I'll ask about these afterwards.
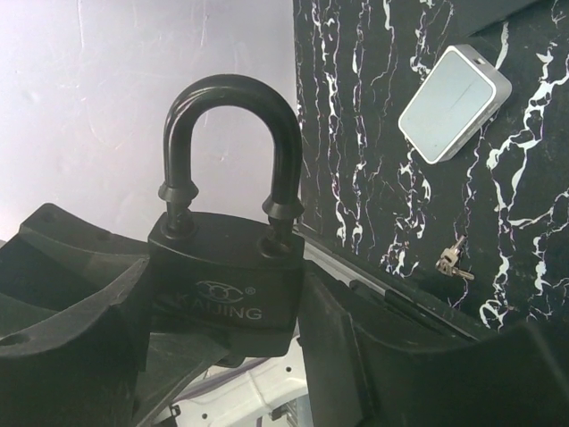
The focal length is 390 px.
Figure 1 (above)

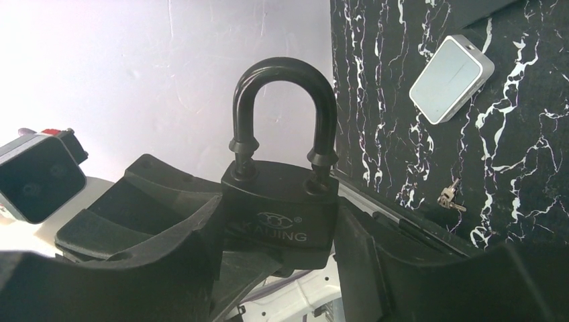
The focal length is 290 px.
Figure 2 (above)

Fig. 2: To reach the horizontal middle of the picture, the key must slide left.
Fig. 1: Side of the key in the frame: right.
